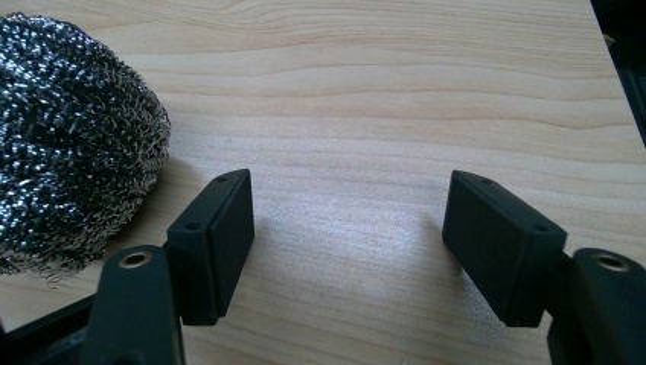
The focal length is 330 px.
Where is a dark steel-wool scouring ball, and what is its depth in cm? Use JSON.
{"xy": [86, 125], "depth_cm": 7.5}
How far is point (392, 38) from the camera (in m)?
0.154
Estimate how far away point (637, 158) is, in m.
0.123
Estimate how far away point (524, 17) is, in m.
0.163
